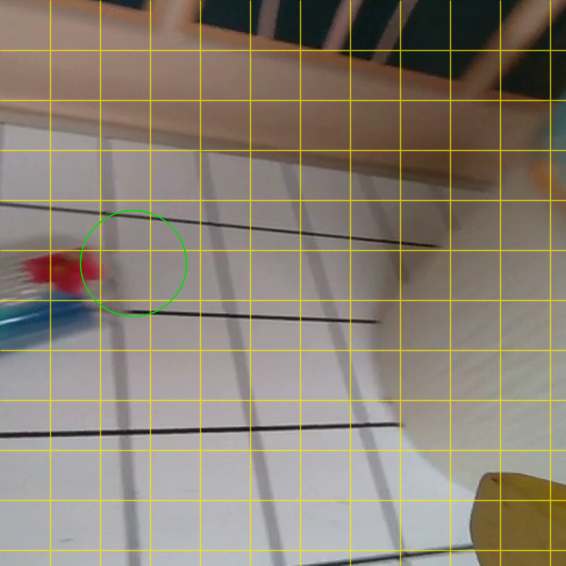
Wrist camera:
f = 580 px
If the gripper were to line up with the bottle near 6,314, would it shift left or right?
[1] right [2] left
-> [2]
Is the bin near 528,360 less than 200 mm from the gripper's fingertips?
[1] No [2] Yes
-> [1]
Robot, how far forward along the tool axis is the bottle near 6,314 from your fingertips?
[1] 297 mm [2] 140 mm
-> [1]
